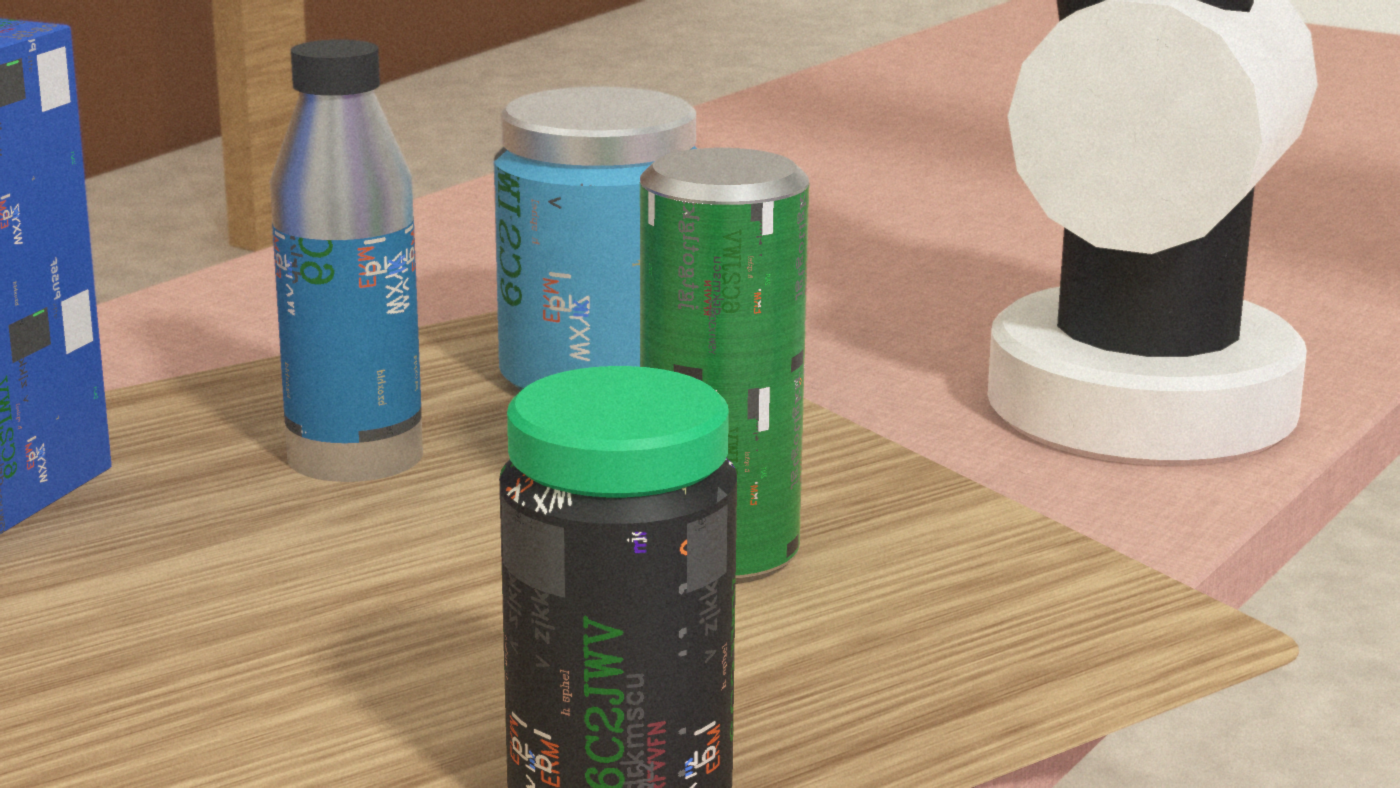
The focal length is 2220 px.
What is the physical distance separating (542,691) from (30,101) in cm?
30.6

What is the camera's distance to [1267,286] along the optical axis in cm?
101.9

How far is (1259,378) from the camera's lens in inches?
32.01

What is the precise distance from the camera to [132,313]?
97.0 centimetres

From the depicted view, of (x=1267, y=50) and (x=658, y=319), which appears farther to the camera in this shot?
(x=1267, y=50)

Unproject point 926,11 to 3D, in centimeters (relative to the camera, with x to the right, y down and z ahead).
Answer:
(54.9, -92.7, 537.9)

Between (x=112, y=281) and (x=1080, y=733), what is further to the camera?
(x=112, y=281)

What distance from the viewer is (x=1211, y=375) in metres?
0.808

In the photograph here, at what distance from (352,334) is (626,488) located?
0.268 meters

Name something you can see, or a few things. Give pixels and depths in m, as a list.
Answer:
- jar (618, 582): 0.540 m
- bottle (345, 273): 0.769 m

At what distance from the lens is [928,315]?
977mm

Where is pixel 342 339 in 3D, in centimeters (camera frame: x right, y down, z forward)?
(-12.5, -1.9, 77.7)

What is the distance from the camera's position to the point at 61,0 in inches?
148.58

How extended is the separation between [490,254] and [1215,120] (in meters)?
0.399

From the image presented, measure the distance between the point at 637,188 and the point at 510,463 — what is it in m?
0.287

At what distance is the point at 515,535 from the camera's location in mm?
550

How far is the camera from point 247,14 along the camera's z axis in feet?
11.075

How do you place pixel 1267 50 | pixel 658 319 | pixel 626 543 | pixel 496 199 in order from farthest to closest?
pixel 496 199
pixel 1267 50
pixel 658 319
pixel 626 543
